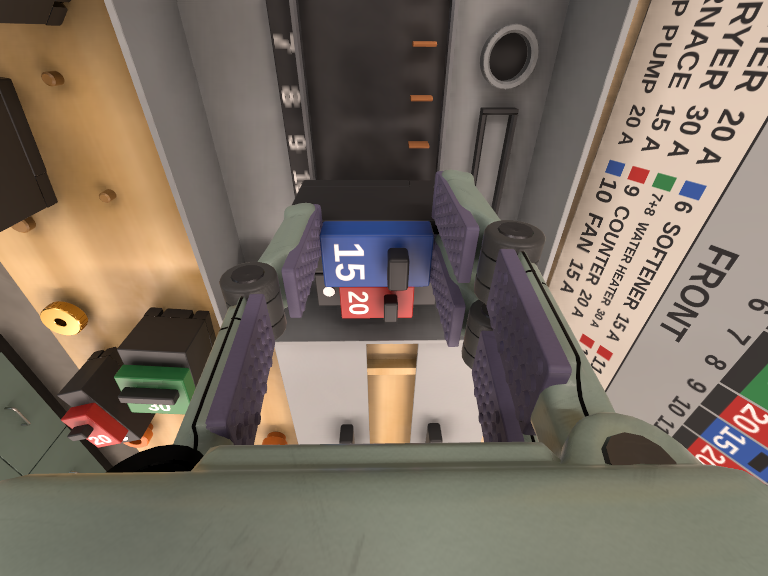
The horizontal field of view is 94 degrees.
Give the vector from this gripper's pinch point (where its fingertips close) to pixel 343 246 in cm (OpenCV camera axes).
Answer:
(-1.3, -0.1, 0.8)

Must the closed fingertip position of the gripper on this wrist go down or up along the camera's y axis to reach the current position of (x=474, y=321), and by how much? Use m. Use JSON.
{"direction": "down", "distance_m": 0.025}

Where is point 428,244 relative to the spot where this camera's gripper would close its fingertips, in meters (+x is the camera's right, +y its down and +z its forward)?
(0.020, -0.002, 0.008)

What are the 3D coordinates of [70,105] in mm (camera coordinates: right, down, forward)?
(-190, -111, 216)

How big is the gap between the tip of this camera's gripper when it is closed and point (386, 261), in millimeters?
13

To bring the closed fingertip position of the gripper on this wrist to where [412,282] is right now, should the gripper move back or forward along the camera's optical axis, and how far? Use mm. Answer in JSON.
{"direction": "forward", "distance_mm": 18}

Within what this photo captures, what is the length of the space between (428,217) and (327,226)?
0.137 ft

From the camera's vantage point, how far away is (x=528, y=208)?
0.783ft

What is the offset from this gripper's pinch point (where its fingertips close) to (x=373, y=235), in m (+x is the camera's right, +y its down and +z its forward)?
(-0.001, -0.005, 0.005)

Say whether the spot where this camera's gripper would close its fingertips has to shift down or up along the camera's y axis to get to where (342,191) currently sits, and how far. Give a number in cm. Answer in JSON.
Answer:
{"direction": "up", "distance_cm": 3.1}

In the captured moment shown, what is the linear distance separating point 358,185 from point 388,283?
0.218 ft

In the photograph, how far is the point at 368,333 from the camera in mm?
253

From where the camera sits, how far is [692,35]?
189 mm

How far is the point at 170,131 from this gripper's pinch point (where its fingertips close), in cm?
13.0

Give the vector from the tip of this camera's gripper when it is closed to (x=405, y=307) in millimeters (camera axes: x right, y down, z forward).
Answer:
(16, 27, 86)

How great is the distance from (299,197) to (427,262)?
0.225 feet

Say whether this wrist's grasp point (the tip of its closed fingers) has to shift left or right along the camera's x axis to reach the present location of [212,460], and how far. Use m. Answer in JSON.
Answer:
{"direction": "left", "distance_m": 0.018}

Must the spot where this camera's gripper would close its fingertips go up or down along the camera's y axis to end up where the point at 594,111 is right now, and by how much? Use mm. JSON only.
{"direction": "up", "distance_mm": 67}

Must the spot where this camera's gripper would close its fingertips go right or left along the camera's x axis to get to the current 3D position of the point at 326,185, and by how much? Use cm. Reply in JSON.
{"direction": "left", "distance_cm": 2.6}

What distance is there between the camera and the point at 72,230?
0.264m
